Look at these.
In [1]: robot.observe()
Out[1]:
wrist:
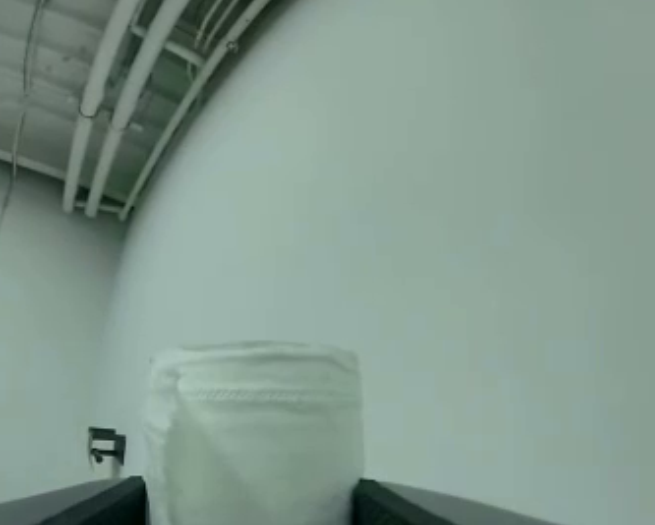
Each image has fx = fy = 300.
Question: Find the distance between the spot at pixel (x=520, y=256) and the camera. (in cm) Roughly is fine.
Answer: 21

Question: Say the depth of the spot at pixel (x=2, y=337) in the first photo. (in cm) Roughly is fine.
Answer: 109

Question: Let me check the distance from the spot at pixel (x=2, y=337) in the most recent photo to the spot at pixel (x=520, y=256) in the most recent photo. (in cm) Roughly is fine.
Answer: 230

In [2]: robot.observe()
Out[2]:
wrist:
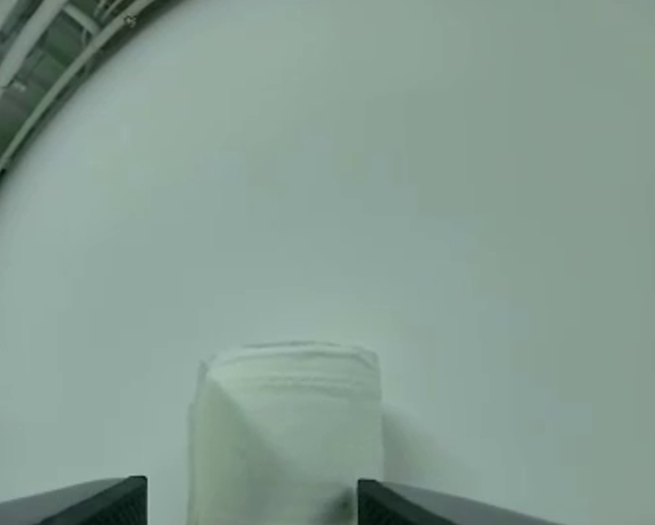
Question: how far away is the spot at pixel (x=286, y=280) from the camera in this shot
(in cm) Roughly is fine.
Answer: 22

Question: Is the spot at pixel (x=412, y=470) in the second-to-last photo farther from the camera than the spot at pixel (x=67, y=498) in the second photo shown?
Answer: yep

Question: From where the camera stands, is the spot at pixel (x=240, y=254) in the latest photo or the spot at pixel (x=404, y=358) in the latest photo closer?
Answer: spot at pixel (x=404, y=358) in the latest photo

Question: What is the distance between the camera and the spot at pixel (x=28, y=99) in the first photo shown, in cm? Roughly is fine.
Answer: 123

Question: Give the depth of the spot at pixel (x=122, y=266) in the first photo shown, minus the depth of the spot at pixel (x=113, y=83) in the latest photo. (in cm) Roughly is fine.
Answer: 88

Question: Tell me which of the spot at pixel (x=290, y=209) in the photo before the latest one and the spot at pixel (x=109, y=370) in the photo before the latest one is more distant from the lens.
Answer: spot at pixel (x=109, y=370) in the photo before the latest one

